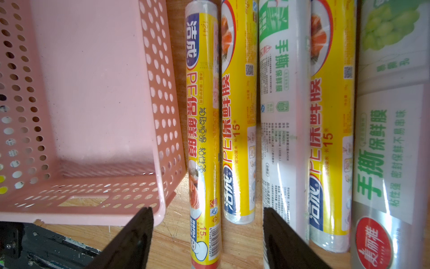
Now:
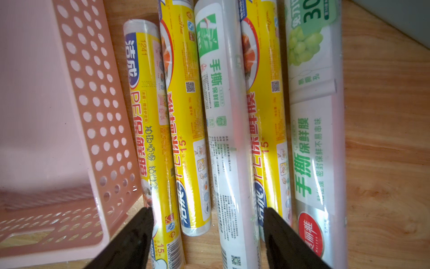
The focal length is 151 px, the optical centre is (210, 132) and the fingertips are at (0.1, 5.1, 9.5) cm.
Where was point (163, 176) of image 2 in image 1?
[211, 159]
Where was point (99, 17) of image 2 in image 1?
[161, 1]
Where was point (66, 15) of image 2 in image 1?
out of view
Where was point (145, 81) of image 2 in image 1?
[203, 62]
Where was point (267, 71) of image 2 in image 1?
[340, 55]
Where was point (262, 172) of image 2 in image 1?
[320, 166]
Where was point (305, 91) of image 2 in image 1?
[385, 78]
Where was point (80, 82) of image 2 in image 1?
[149, 58]
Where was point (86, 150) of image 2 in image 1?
[152, 123]
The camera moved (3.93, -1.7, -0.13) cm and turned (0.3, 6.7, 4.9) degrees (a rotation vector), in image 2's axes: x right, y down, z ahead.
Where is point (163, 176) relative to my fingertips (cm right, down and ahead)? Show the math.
Same point in image 1: (211, 159)
Lens distortion: small
Corrected for the turn = (211, 159) rotated by (-0.3, -6.7, -4.9) degrees = (196, 161)
Shift in x = 196 − 163 = 33 px
Pixels from centre = 196 − 210 = -14 px
Depth = (focal length × move right − pixels from centre × move ahead) / shift = (151 × 3.93 − (-14) × (-0.13)) / 33 = (593.43 − 1.82) / 33 = 591.61 / 33 = 17.9 cm
Right of the camera ≈ -5.6 cm
Down from the camera ≈ 4.9 cm
From the fingertips = (right, down, depth) − fingertips = (-5.6, 4.9, 17.9) − (0.1, 5.1, 9.5) = (-5.7, -0.2, 8.4) cm
Between the fingers? no
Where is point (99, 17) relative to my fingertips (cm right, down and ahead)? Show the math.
Same point in image 1: (161, 1)
Lens distortion: small
Corrected for the turn = (161, 1) rotated by (-0.3, -6.7, -4.9) degrees = (129, 1)
Shift in x = 129 − 99 = 30 px
Pixels from centre = 129 − 210 = -81 px
Depth = (focal length × move right − pixels from centre × move ahead) / shift = (151 × 3.93 − (-81) × (-0.13)) / 30 = (593.43 − 10.53) / 30 = 582.9 / 30 = 19.4 cm
Right of the camera ≈ -14.3 cm
Down from the camera ≈ -13.7 cm
From the fingertips = (right, down, depth) − fingertips = (-14.3, -13.7, 19.4) − (0.1, 5.1, 9.5) = (-14.4, -18.8, 9.9) cm
Between the fingers? no
